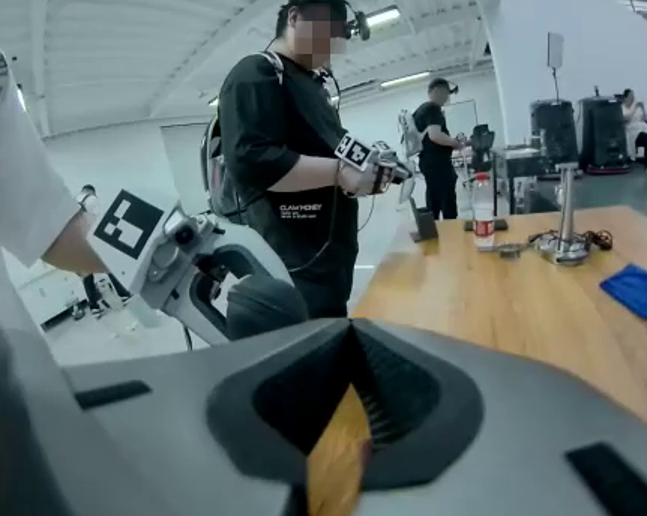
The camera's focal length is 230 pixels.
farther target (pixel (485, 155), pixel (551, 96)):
pixel (485, 155)
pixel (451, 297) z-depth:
48 cm
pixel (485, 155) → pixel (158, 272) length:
436 cm
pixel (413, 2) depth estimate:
154 cm
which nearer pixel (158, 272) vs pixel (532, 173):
pixel (158, 272)
